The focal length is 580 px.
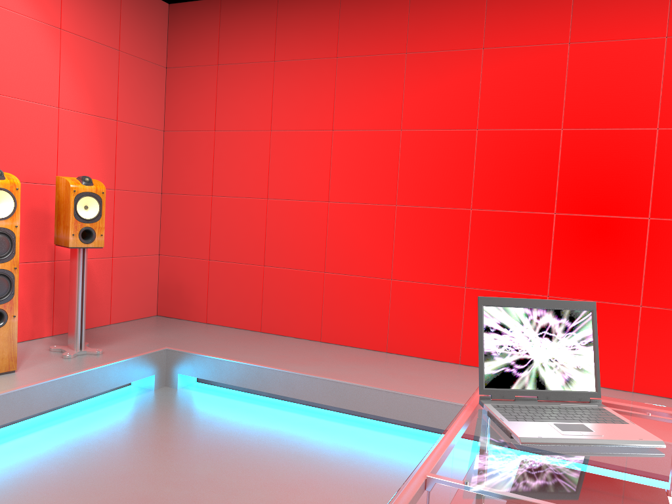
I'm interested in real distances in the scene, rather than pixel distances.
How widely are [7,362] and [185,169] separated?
2079 millimetres

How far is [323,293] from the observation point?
13.6 ft

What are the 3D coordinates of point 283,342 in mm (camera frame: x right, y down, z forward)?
(-365, 636, 4075)

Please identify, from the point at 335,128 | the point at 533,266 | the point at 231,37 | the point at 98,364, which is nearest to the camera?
the point at 98,364

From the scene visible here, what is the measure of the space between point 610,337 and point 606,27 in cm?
178

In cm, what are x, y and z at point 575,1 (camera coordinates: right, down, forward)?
(140, -146, 339)

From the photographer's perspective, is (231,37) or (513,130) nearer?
(513,130)

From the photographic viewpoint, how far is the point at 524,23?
3.51 metres

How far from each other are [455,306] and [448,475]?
269 centimetres

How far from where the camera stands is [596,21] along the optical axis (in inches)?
132

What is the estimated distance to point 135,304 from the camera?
4.55 metres

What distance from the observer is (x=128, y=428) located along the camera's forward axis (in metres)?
3.03

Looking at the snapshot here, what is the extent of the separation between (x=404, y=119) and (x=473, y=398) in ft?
8.47

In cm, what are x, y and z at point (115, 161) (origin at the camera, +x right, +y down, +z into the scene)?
(-161, -66, 424)

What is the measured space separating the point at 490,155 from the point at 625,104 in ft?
2.58

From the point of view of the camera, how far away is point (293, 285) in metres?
4.24

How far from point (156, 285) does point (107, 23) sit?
2.00 metres

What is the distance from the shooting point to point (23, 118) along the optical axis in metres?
3.55

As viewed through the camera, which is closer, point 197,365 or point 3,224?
point 3,224

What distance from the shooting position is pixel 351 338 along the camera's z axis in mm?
4063

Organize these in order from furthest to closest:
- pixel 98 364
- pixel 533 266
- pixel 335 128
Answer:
pixel 335 128 > pixel 533 266 > pixel 98 364

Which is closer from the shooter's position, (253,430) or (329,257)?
(253,430)

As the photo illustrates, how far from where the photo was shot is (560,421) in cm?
140
